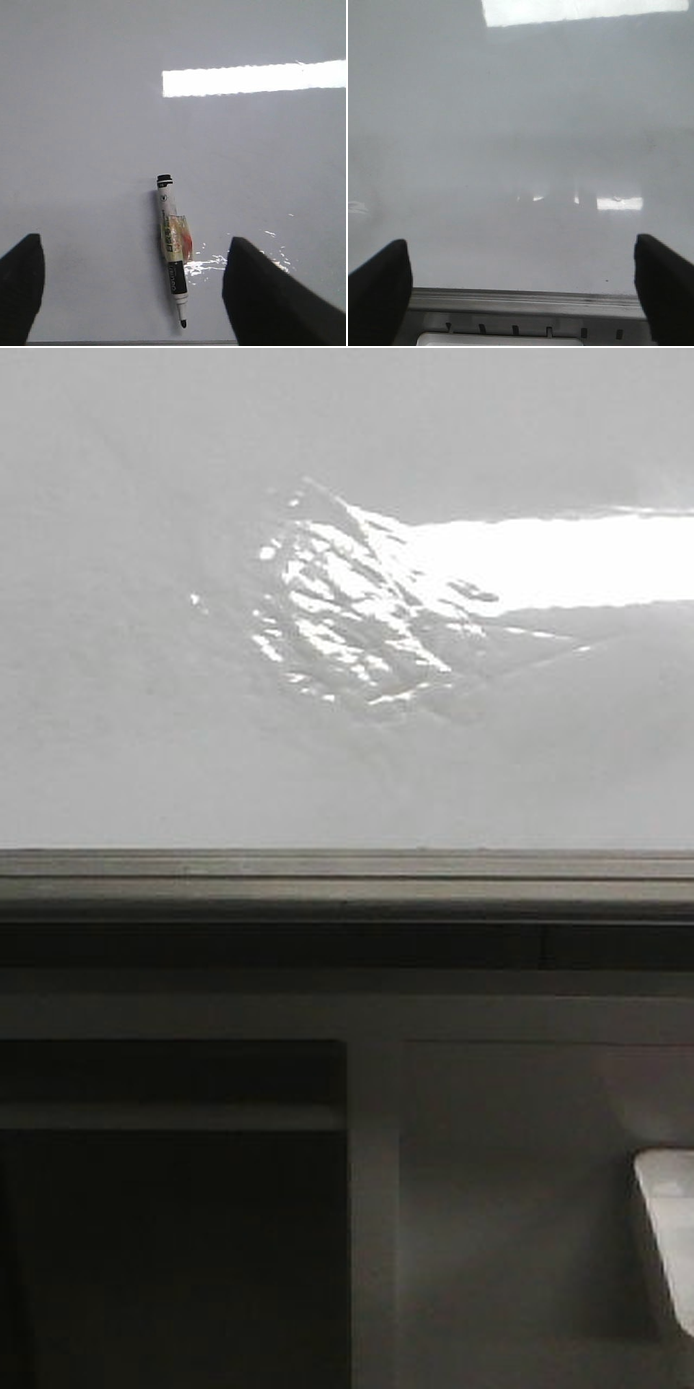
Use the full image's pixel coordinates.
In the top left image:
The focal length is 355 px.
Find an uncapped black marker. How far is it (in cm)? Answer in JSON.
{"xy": [174, 245], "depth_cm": 32.9}
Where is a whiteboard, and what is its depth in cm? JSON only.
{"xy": [49, 108], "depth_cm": 38.9}
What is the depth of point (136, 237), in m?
0.357
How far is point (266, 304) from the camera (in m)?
0.084
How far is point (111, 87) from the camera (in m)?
0.393
